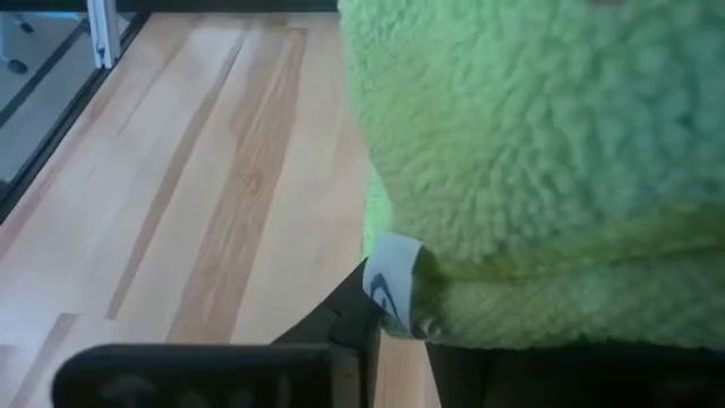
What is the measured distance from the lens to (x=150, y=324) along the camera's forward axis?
0.257 metres

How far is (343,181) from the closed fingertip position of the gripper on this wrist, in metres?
0.205

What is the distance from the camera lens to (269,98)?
36.9 centimetres

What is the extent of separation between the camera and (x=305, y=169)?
318 mm

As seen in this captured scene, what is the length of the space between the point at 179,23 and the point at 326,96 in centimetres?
24.6

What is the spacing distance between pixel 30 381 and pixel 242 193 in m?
0.188

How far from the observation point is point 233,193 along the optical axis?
311 mm

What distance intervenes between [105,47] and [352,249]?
38.0 cm

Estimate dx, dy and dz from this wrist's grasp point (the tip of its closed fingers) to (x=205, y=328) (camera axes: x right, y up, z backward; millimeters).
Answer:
(-121, -66, -144)

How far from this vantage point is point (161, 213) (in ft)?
1.005

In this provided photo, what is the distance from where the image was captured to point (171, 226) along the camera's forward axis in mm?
299

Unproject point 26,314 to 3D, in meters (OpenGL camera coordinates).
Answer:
(-0.250, -0.080, -0.269)

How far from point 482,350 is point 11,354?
33.8 cm

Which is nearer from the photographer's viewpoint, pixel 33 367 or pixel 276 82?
pixel 33 367

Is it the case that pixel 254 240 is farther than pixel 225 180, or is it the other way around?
pixel 225 180

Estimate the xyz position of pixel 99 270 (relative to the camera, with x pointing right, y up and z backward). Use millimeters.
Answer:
(-207, -50, -283)

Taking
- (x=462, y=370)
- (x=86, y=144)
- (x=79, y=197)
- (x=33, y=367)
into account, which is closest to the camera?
(x=462, y=370)

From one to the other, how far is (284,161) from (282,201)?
0.042 m

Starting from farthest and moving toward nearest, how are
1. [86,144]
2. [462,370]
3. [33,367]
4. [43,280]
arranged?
[86,144] → [43,280] → [33,367] → [462,370]

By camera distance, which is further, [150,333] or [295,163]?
[295,163]

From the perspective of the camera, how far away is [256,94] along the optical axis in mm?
374

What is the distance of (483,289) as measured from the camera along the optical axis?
0.061m

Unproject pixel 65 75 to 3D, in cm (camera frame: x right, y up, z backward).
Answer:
(-35.0, 15.3, -42.4)

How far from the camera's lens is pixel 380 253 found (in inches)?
2.74

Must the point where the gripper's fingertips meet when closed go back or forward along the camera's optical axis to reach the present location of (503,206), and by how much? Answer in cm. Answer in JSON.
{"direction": "back", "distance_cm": 5.3}

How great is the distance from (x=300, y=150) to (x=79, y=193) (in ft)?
0.659

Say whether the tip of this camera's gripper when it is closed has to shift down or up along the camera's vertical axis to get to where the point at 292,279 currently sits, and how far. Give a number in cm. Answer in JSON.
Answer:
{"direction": "down", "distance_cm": 3.5}
